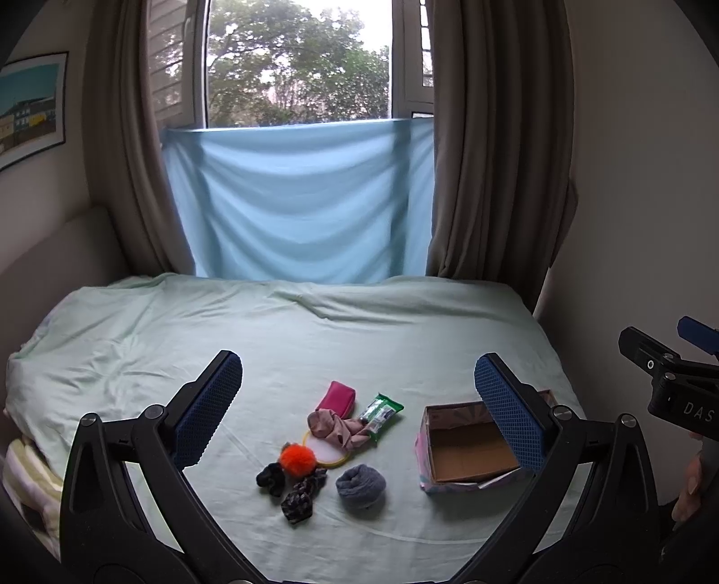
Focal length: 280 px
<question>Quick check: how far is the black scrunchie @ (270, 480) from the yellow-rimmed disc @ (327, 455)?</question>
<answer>around 13.7 centimeters</answer>
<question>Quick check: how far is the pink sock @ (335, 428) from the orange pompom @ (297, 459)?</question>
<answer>around 11.2 centimeters</answer>
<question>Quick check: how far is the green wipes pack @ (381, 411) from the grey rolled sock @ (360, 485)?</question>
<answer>around 20.3 centimeters</answer>
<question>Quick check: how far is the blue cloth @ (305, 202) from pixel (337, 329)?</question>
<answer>around 52.1 centimeters</answer>
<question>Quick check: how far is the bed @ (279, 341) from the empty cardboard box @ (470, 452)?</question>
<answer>around 61.8 centimeters</answer>
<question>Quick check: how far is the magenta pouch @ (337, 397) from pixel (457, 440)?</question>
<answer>around 29.4 centimeters</answer>
